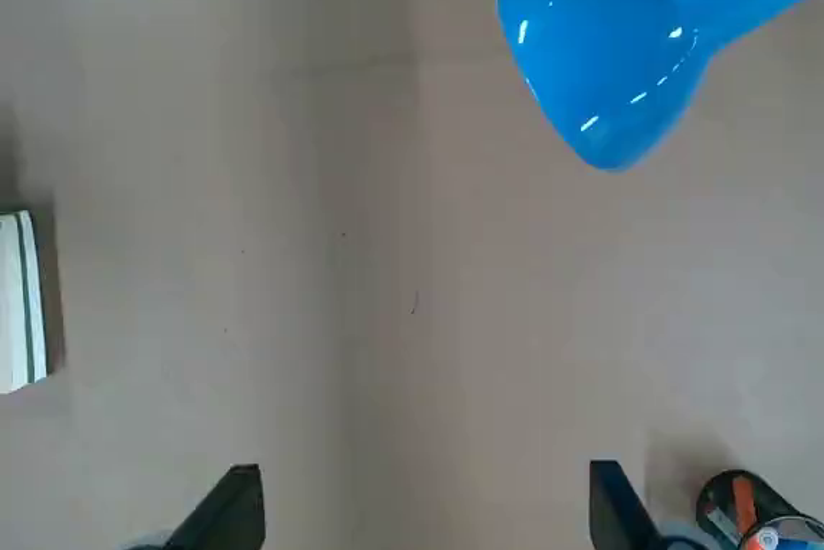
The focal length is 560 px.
- Is the blue desk lamp leftward or rightward of the gripper?
[1] right
[2] left
- [1]
- Operator here: in the gripper camera, should I jog up or down to aim at the blue desk lamp?
[1] up
[2] down
- [1]
- Along the approach axis only, how far from the fingertips to the blue desk lamp?
[1] 2 cm
[2] 4 cm
[3] 19 cm
[4] 9 cm
- [4]
